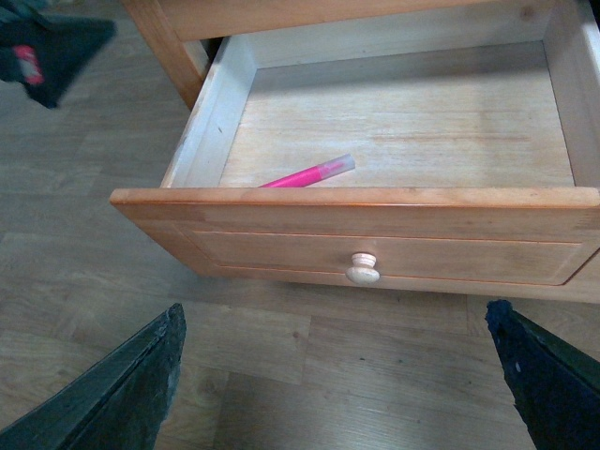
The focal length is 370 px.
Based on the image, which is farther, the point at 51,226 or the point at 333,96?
the point at 51,226

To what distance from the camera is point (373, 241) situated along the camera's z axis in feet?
0.85

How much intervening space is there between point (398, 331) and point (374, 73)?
37.5 centimetres

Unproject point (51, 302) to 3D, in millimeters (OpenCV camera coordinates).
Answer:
(-526, 153, 780)

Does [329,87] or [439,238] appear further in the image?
[329,87]

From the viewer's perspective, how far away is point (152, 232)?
312mm

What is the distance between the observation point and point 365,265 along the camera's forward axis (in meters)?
0.28

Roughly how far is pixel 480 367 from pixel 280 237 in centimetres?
41.3

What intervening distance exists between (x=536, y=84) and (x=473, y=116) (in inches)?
2.78

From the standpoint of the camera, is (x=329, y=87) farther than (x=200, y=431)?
No

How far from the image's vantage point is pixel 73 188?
37.40 inches

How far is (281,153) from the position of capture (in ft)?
1.34

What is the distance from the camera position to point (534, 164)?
1.090 feet

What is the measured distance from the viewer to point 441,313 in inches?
22.70

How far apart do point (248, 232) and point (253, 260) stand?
5.6 centimetres

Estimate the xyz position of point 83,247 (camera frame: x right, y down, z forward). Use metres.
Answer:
(-0.488, 0.041, 0.835)

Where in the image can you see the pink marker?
[306, 174]

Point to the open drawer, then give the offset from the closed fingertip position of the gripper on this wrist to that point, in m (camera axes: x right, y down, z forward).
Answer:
(356, 197), offset (0.026, -0.042, 0.123)

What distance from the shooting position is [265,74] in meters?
0.48
